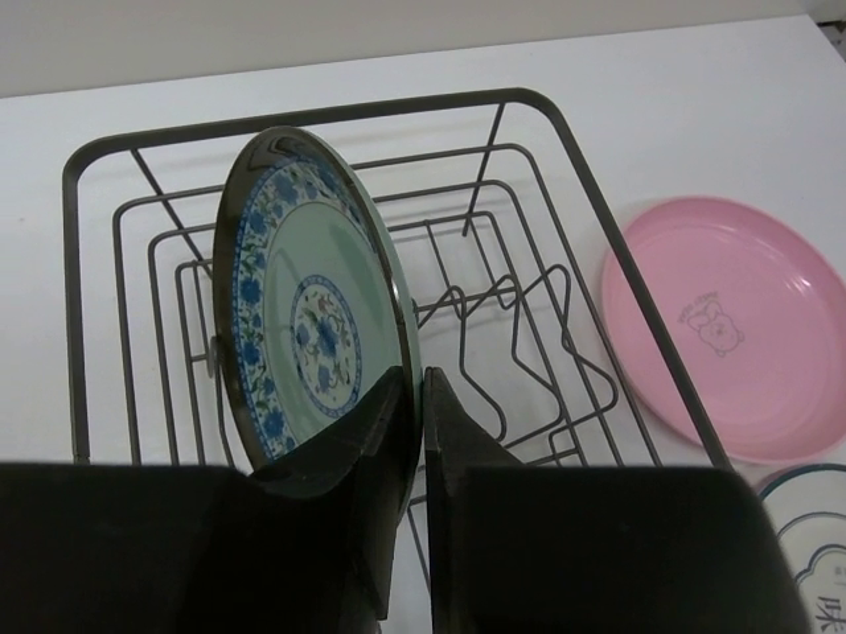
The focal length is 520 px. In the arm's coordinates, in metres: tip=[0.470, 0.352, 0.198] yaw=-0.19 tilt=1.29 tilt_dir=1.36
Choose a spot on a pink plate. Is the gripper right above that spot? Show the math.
Pink plate: at (750, 300)
Where the gripper would land: (414, 379)
Offset right in the image ~ 0.261 m
Offset up in the image ~ 0.127 m
Image right, in the arm's axes = (cos(yaw), sin(yaw)) = (cos(-0.19), sin(-0.19)) = (0.982, -0.189)
Image up, in the arm's axes = (-sin(yaw), cos(yaw)) = (0.189, 0.982)
Move = offset right * image right + offset up * image up = 0.261 * (0.982, -0.189) + 0.127 * (0.189, 0.982) = (0.280, 0.075) m
Target = tip + move = (0.470, 0.352) + (0.280, 0.075) = (0.750, 0.427) m
Distance to move = sqrt(0.280**2 + 0.075**2) = 0.290 m
Lined up (within 0.02 m)? 0.290 >= 0.02, so no
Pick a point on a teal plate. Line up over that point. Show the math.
Teal plate: at (312, 300)
Where the gripper would land: (414, 379)
Offset right in the image ~ -0.037 m
Offset up in the image ~ 0.039 m
Image right, in the arm's axes = (cos(yaw), sin(yaw)) = (cos(-0.19), sin(-0.19)) = (0.982, -0.189)
Image up, in the arm's axes = (-sin(yaw), cos(yaw)) = (0.189, 0.982)
Move = offset right * image right + offset up * image up = -0.037 * (0.982, -0.189) + 0.039 * (0.189, 0.982) = (-0.029, 0.045) m
Target = tip + move = (0.470, 0.352) + (-0.029, 0.045) = (0.441, 0.397) m
Distance to move = sqrt((-0.029)**2 + 0.045**2) = 0.054 m
Already lined up (within 0.02 m)? 0.054 >= 0.02, so no
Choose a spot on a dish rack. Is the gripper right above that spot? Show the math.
Dish rack: at (533, 296)
Where the gripper would land: (414, 379)
Offset right in the image ~ 0.091 m
Offset up in the image ~ 0.119 m
Image right, in the arm's axes = (cos(yaw), sin(yaw)) = (cos(-0.19), sin(-0.19)) = (0.982, -0.189)
Image up, in the arm's axes = (-sin(yaw), cos(yaw)) = (0.189, 0.982)
Move = offset right * image right + offset up * image up = 0.091 * (0.982, -0.189) + 0.119 * (0.189, 0.982) = (0.112, 0.100) m
Target = tip + move = (0.470, 0.352) + (0.112, 0.100) = (0.582, 0.452) m
Distance to move = sqrt(0.112**2 + 0.100**2) = 0.150 m
Lined up (within 0.02 m)? 0.150 >= 0.02, so no
